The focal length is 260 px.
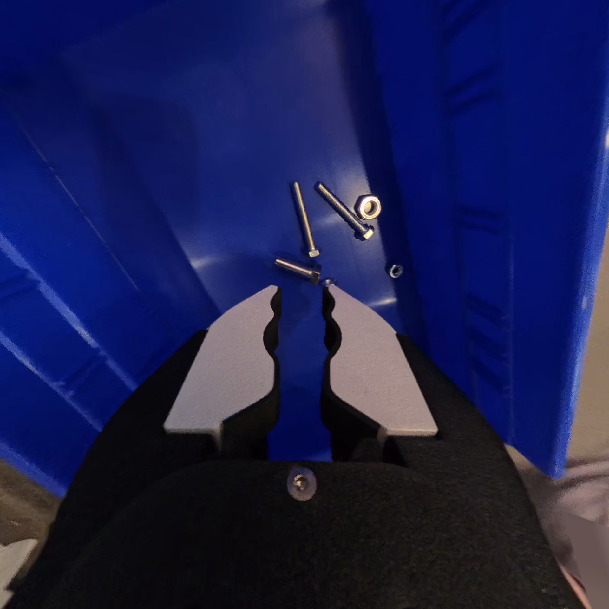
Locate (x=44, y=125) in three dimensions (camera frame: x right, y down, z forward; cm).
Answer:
(-13.3, -9.2, 13.1)

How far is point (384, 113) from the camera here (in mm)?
141

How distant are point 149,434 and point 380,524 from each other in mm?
53

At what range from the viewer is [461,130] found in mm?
102

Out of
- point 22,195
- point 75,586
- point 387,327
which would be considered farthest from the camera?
point 22,195

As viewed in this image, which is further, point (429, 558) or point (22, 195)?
point (22, 195)

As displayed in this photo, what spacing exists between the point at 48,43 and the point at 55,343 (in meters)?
0.135

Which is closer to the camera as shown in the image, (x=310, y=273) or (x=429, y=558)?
(x=429, y=558)

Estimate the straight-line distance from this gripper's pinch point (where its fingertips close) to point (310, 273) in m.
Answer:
0.025

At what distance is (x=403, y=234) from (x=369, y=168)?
4.7 cm

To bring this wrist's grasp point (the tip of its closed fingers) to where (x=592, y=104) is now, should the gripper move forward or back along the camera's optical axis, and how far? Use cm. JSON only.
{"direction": "back", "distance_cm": 8.1}

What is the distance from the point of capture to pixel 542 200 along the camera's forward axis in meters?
0.083

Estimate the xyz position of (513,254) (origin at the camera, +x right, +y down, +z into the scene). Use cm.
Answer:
(8.3, -2.0, 10.1)

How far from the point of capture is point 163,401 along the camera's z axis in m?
0.068

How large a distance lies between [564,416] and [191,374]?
6.05 inches

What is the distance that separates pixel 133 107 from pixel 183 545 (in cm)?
18.0

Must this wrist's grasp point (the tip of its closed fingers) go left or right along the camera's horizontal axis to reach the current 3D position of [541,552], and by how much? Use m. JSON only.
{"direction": "right", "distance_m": 0.043}

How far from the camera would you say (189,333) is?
0.617 ft

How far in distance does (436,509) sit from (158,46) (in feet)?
0.660

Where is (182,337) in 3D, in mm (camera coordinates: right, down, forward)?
(-90, 24, 189)

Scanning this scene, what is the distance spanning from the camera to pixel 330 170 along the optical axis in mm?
152

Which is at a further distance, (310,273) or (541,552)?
(310,273)

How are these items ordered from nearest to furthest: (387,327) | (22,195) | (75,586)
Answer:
(75,586) < (387,327) < (22,195)

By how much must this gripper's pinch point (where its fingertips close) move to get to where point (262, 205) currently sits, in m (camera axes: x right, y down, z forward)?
(-0.025, -0.053, 0.012)

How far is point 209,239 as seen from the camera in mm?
162

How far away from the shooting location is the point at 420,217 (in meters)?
0.150

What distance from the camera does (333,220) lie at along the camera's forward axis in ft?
0.537
